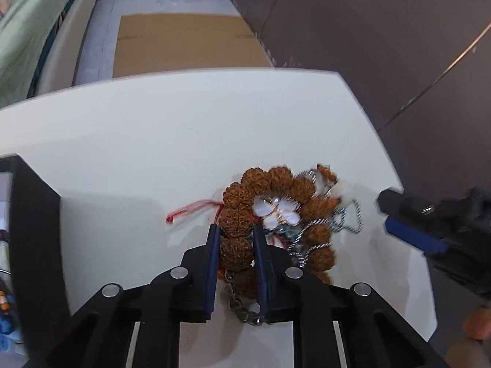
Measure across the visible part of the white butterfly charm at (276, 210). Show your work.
Physical span ≈ 2.0 cm
Opposite edges: (276, 198), (276, 227)
Apparent span = 227 − 198 = 29 px
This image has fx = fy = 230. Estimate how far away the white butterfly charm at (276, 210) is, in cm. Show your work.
Depth = focal length × physical span ÷ apparent span = 230 × 2.0 ÷ 29 = 15.9 cm
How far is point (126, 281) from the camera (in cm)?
11.2
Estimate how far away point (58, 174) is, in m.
0.121
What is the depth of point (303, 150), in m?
0.186
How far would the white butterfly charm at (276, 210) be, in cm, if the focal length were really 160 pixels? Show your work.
Depth = focal length × physical span ÷ apparent span = 160 × 2.0 ÷ 29 = 11.0 cm
